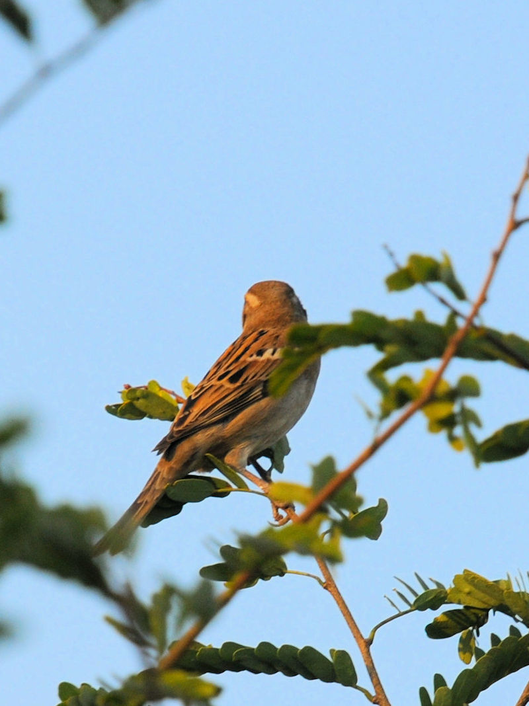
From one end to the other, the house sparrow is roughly 14 cm.
